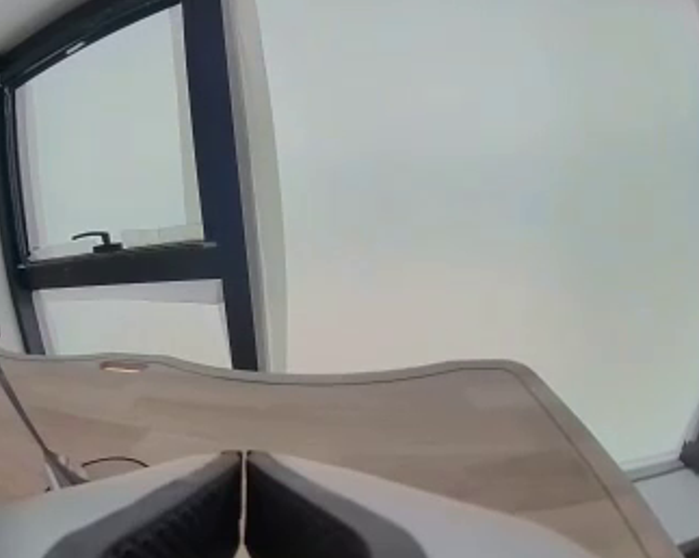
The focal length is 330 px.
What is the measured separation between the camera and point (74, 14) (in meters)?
0.648

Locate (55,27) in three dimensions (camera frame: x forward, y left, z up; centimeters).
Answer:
(65.1, 90.7, 90.1)

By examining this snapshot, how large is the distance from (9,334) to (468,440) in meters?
1.404

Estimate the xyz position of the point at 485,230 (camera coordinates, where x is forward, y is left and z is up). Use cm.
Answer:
(84.9, -34.7, 12.2)

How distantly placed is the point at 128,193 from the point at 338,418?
0.899 meters

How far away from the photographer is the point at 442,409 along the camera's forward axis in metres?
0.407

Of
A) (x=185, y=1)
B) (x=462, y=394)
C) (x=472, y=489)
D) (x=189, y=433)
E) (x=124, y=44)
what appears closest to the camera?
(x=472, y=489)

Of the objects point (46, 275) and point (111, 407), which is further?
point (46, 275)

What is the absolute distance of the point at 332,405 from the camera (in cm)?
41.4

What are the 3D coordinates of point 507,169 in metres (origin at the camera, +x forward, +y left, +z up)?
(0.821, -0.405, 0.269)

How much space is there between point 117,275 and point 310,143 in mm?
693

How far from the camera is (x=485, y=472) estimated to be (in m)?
0.299

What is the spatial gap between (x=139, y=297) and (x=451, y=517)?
1.046 meters

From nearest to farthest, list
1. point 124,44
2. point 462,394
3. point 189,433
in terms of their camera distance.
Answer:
point 189,433 → point 462,394 → point 124,44

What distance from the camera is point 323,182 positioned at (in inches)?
32.67

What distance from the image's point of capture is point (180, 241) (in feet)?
2.802

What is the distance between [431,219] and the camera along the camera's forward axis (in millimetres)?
846

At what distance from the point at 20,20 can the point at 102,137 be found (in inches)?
22.30

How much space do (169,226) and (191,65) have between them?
451 mm

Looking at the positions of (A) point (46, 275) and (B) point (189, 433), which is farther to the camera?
(A) point (46, 275)

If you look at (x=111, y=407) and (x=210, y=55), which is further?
(x=210, y=55)

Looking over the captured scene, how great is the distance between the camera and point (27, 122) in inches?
29.49

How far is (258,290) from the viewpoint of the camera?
2.685 feet
